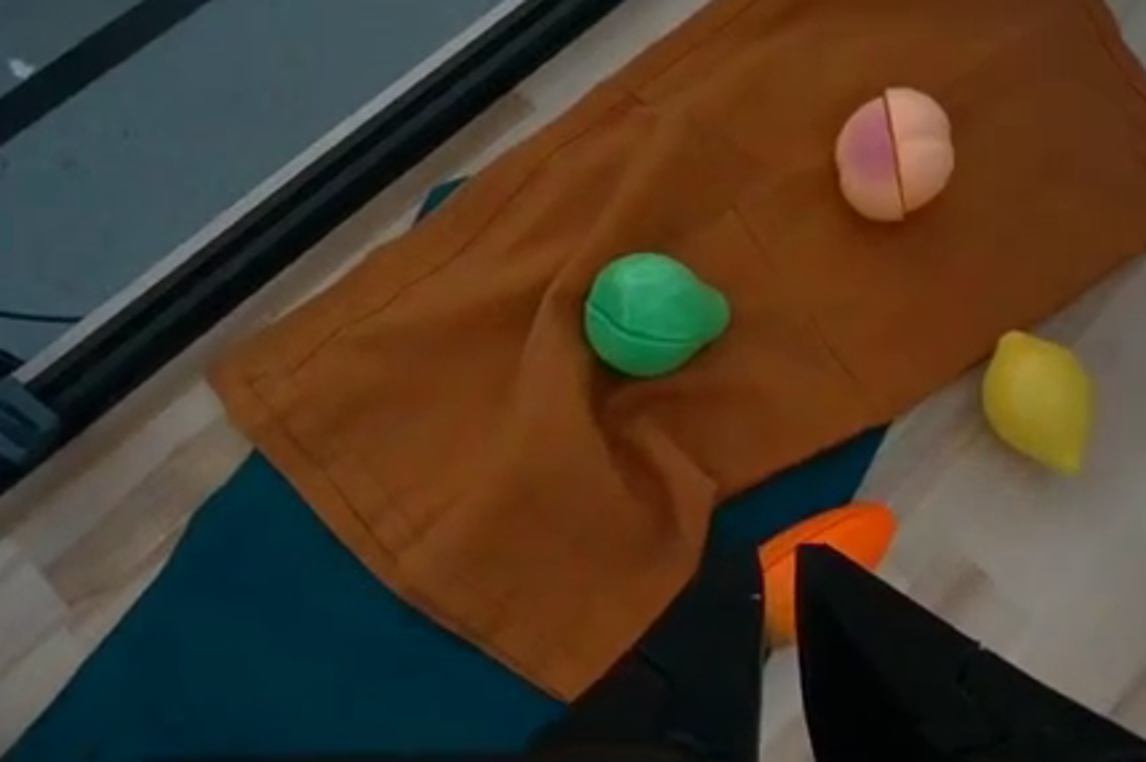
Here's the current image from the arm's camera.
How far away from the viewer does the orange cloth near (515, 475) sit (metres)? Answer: Looks like 0.340m.
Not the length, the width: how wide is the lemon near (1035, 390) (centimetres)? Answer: That'd be about 4.7cm.
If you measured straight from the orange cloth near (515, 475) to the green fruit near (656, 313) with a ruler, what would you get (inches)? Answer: They're about 3.3in apart.
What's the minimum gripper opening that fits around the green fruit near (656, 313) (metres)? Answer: Something like 0.051m.
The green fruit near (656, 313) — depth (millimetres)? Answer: It's 343mm away.
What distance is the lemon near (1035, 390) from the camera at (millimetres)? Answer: Around 352mm.
